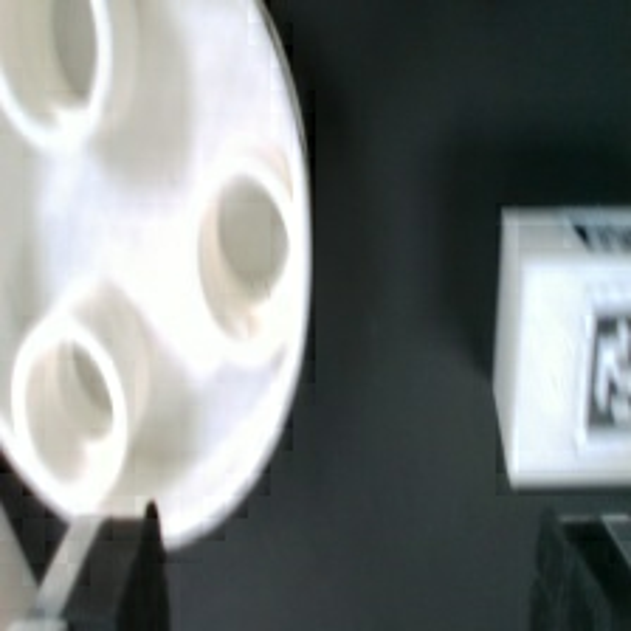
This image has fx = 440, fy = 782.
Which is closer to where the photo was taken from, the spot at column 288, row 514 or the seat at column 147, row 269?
That would be the seat at column 147, row 269.
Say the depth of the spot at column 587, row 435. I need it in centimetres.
13 centimetres.
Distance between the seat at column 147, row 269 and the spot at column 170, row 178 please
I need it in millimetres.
About 18 millimetres, straight-line.
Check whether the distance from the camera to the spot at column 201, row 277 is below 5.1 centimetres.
No
